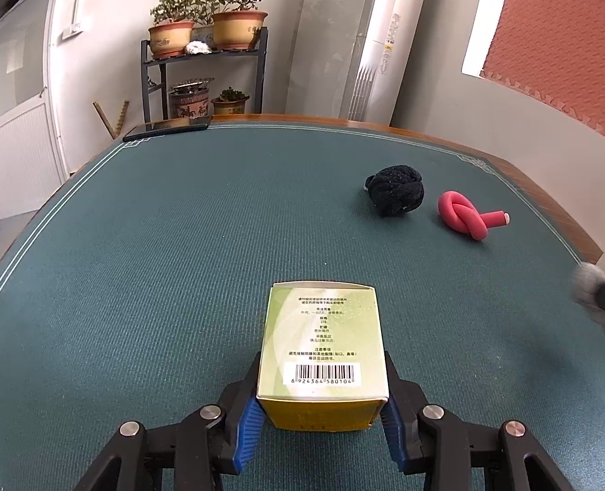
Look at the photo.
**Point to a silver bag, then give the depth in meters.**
no silver bag in view

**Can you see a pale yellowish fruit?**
no

**Which is farther away in this picture, the spot at (187, 293) or the box?**
the spot at (187, 293)

**Point to any mat, then give the depth in meters.**
(182, 238), 0.207 metres

**Determine whether the spot at (501, 103) is positioned farther from the camera than the spot at (533, 455).**
yes

